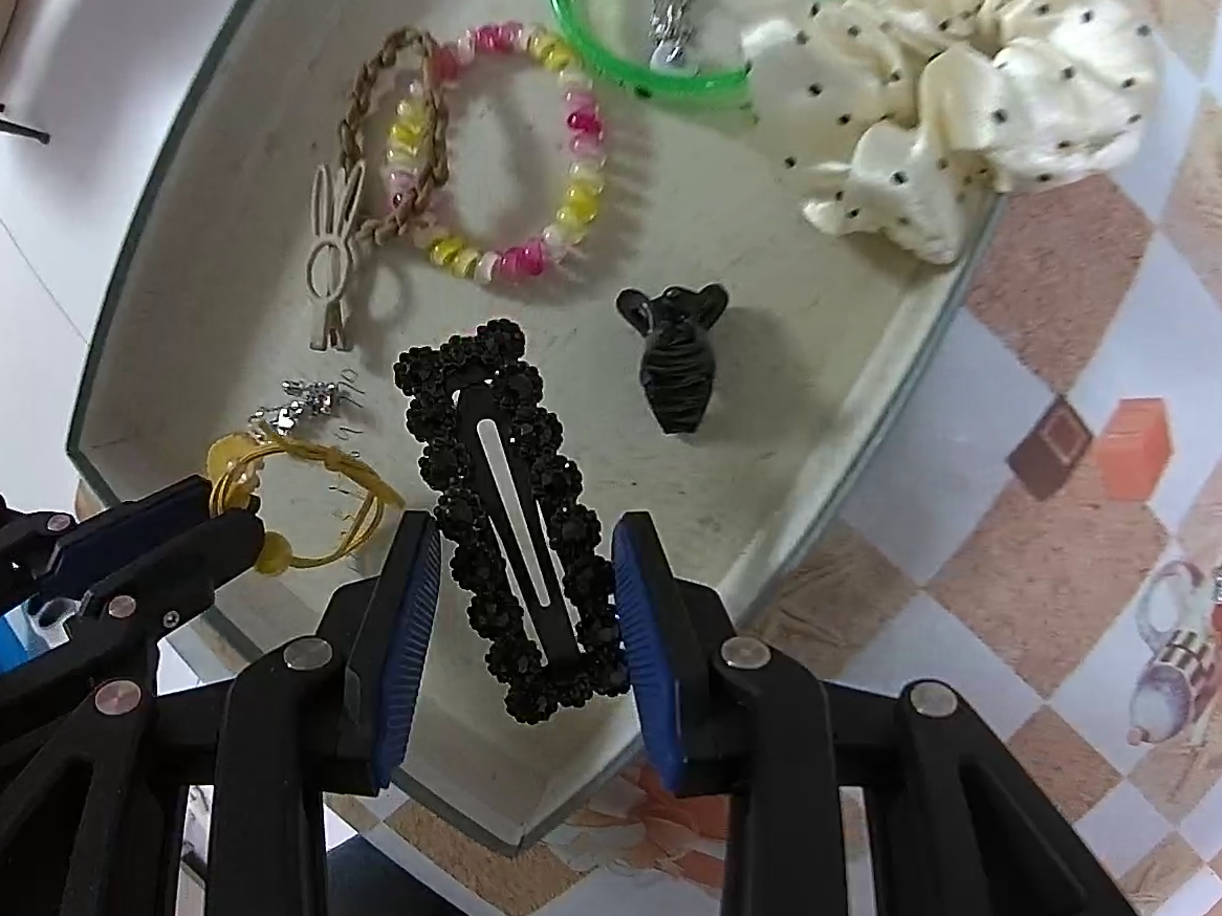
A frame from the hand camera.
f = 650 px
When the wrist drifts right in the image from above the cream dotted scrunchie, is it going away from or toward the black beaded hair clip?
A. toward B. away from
B
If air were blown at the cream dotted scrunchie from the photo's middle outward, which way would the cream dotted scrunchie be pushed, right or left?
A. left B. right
B
